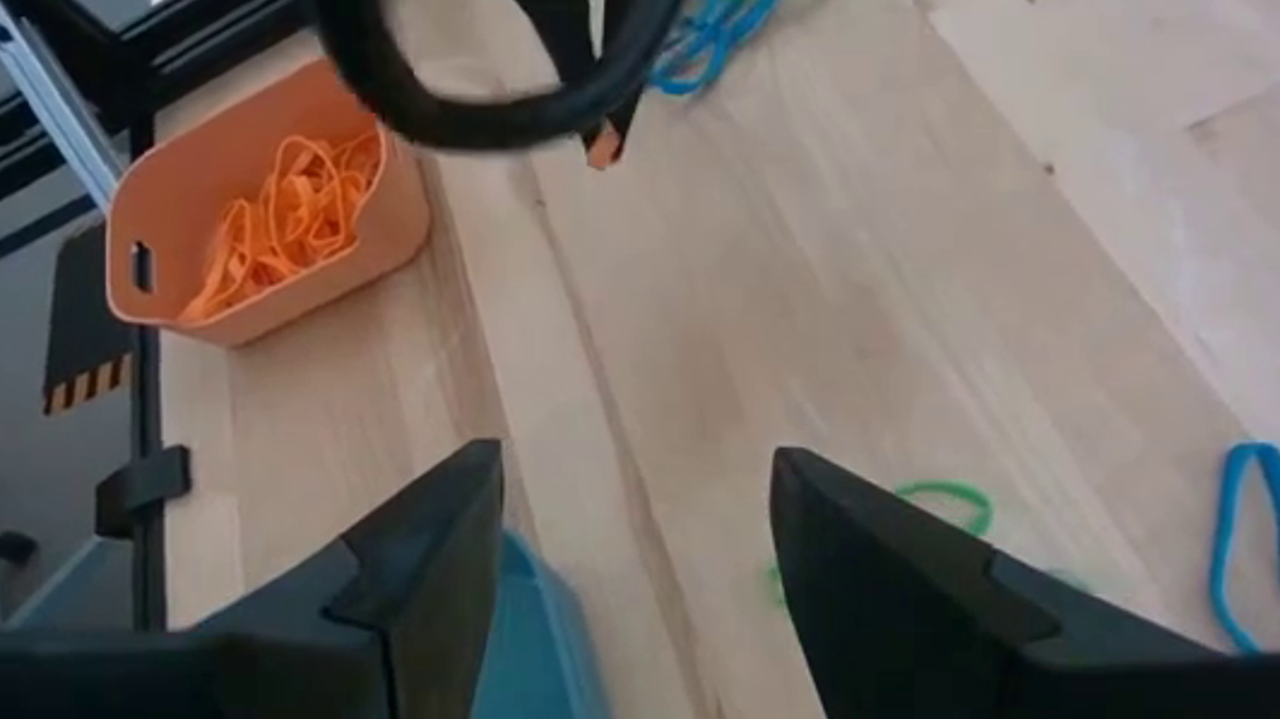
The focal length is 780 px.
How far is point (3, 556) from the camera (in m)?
1.530
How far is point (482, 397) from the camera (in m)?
0.343
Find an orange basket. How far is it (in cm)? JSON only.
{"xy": [200, 169], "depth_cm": 40.7}
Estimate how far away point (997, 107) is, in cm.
31.1
